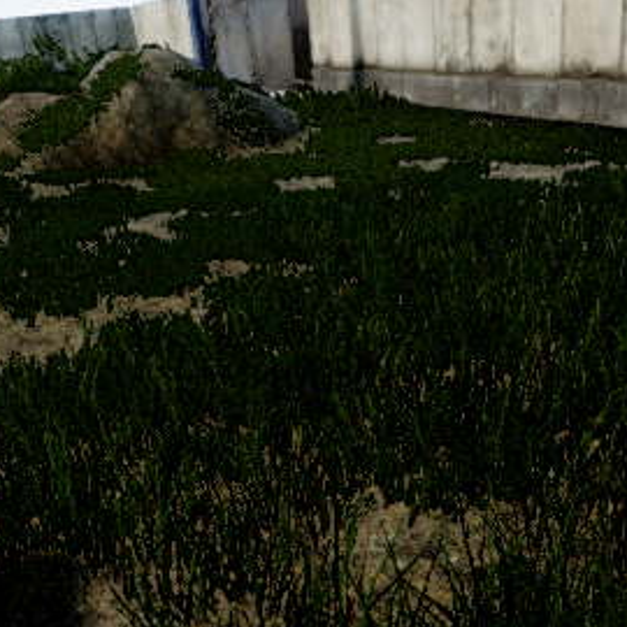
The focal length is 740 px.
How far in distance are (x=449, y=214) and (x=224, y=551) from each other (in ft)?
15.9

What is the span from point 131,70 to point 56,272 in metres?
7.21

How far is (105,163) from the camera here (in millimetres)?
12391

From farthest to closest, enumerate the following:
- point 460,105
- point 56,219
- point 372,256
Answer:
point 460,105 > point 56,219 > point 372,256

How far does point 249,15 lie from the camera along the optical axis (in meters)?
24.4

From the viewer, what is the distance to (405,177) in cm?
994

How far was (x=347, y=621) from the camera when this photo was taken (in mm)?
2702

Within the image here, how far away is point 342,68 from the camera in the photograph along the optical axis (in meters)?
18.9

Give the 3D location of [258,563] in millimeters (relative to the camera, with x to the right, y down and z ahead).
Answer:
(-240, 1089, 3282)

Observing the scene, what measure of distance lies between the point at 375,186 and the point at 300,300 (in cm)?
396

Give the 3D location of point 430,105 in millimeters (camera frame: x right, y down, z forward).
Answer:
(2473, -4409, 15626)

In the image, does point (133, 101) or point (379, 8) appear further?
point (379, 8)

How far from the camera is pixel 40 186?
10.8 meters

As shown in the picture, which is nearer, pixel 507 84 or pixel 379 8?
pixel 507 84

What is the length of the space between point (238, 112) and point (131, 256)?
6.95 metres

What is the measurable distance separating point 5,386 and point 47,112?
9456 mm

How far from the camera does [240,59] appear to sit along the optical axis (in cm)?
2606

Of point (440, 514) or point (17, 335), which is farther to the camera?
point (17, 335)

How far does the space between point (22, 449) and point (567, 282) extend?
393cm

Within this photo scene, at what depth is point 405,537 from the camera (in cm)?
335

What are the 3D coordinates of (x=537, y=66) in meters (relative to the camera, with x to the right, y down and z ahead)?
(3.79, -4.20, 12.52)

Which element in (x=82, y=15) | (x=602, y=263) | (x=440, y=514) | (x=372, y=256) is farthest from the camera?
(x=82, y=15)

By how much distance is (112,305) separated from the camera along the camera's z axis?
6.29 m
